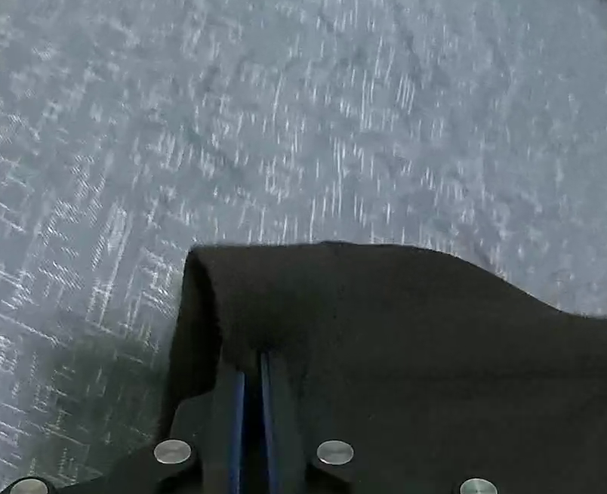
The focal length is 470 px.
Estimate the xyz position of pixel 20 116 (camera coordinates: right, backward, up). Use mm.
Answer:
(-134, -186, 62)

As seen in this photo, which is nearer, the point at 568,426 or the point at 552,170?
the point at 568,426

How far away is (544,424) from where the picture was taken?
16.9 centimetres

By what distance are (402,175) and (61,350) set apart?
0.639ft

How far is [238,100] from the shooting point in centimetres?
23.5

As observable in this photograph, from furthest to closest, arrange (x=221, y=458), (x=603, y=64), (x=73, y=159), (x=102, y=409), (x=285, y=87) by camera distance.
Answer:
(x=603, y=64), (x=285, y=87), (x=73, y=159), (x=102, y=409), (x=221, y=458)

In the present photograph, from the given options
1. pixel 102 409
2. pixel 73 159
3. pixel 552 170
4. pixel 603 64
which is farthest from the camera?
pixel 603 64

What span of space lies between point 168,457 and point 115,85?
196 mm

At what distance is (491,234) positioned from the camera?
0.267 metres

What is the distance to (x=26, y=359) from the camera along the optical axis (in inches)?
6.12

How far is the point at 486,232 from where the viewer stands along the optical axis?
266 mm

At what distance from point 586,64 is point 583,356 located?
1.205 ft

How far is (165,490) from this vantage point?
6.8 centimetres

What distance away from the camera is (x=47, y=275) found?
0.170 metres

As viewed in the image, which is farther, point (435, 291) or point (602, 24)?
point (602, 24)

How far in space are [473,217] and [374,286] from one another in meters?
0.115

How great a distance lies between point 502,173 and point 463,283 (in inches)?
4.85

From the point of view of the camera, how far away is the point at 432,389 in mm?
166

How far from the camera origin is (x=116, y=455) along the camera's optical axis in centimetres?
15.8

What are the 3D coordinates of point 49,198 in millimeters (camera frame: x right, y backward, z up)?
(-110, -180, 21)

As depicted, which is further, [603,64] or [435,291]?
[603,64]

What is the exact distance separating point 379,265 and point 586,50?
442mm

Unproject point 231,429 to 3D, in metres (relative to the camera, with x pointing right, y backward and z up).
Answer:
(-0.013, -0.083, -0.035)
